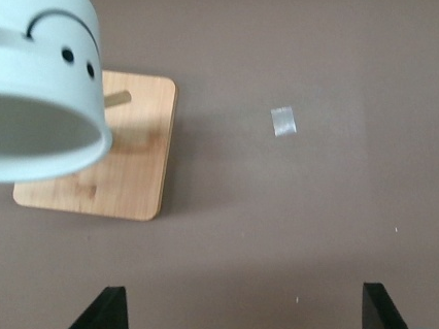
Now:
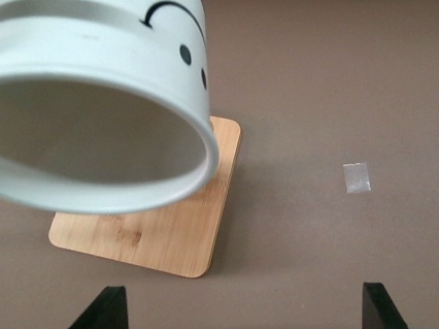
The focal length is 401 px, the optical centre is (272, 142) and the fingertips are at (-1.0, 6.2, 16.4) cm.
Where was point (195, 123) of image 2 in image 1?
[80, 110]
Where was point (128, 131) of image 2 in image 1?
[42, 115]
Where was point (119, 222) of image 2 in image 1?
[75, 179]
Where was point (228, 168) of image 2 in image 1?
[167, 122]
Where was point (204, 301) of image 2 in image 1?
[158, 240]
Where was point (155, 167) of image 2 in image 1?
[74, 138]
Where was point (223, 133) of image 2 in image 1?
[159, 91]
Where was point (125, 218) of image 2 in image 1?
[79, 175]
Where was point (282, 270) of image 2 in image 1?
[223, 206]
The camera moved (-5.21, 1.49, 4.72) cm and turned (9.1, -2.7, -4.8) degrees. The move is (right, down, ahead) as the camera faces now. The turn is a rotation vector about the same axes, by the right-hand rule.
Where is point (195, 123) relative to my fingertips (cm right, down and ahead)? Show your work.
Same point in image 1: (80, 110)
Lens distortion: small
Without the rotation = (80, 110) rotated by (-9.1, 2.7, 4.8) degrees = (104, 159)
Disparity in x = 104 - 195 = -91 px
Pixels from centre = 104 - 272 = -168 px
Depth = (focal length × move right - pixels from centre × move ahead) / disparity = (401 × (-5.21) - (-168) × 4.72) / (-91) = (-2089.21 - (-792.96)) / (-91) = -1296.25 / (-91) = 14.2 cm
Right of the camera = (x - centre x) × depth / focal length = (195 - 272) × 14.2 / 401 = -2.7 cm
Down from the camera = (y - centre y) × depth / focal length = (123 - 142) × 14.2 / 401 = -0.7 cm
From the fingertips = (right, down, depth) - fingertips = (-2.7, -0.7, 14.2) - (-1.0, 6.2, 16.4) = (-1.7, -6.9, -2.2) cm
Would the fingertips close on that exact spot? no
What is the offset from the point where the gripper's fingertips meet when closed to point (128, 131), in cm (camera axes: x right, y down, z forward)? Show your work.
Same point in image 1: (42, 115)
Lens distortion: small
Without the rotation = (42, 115) rotated by (-9.1, 2.7, 4.8) degrees = (67, 161)
Disparity in x = 67 - 128 = -61 px
Pixels from centre = 67 - 272 = -205 px
Depth = (focal length × move right - pixels from centre × move ahead) / disparity = (401 × (-5.21) - (-205) × 4.72) / (-61) = (-2089.21 - (-967.6)) / (-61) = -1121.61 / (-61) = 18.4 cm
Right of the camera = (x - centre x) × depth / focal length = (128 - 272) × 18.4 / 401 = -6.6 cm
Down from the camera = (y - centre y) × depth / focal length = (131 - 142) × 18.4 / 401 = -0.5 cm
From the fingertips = (right, down, depth) - fingertips = (-6.6, -0.5, 18.4) - (-1.0, 6.2, 16.4) = (-5.6, -6.7, 2.0) cm
Would the fingertips close on that exact spot? no
